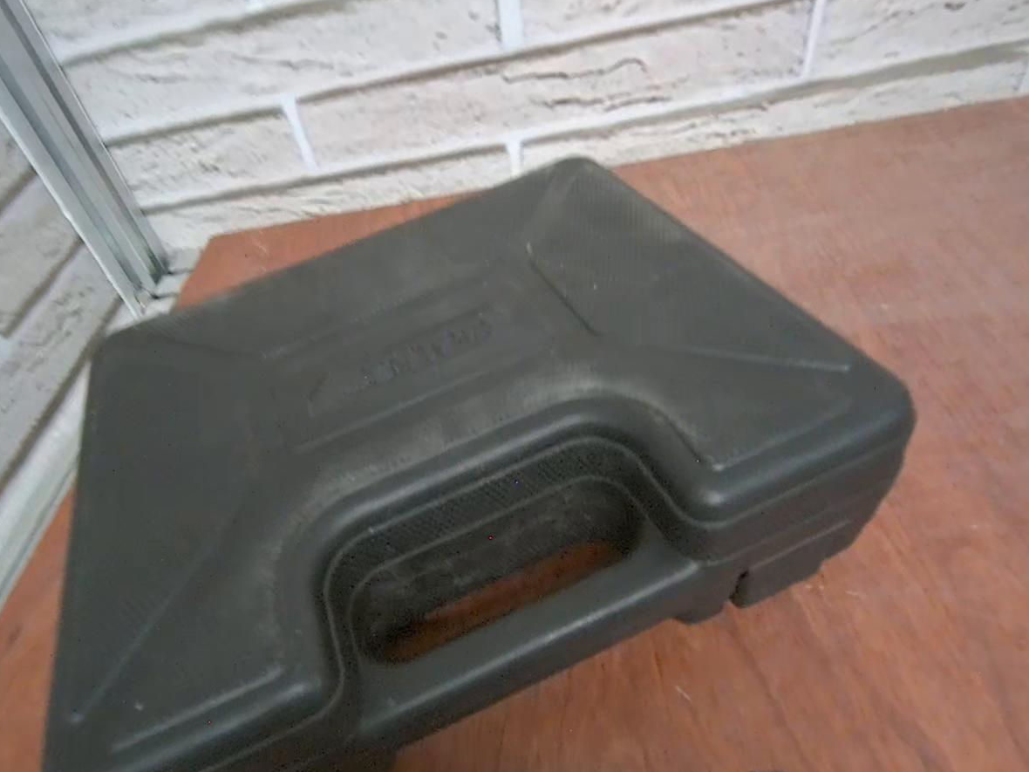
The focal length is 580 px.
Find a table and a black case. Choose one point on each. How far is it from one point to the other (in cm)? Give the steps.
Table: at (1005, 560), depth ≈ 18.9 cm
Black case: at (460, 433), depth ≈ 17.5 cm
Difference in the image plane ≈ 18.0 cm
Depth difference = 18.9 - 17.5 = 1.4 cm
Distance = sqrt(difference in the image plane^2 + depth difference^2) = sqrt(18.0^2 + 1.4^2) = 18.1 cm
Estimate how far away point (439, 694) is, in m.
0.16
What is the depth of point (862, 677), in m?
0.17
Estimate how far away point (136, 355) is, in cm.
25.7
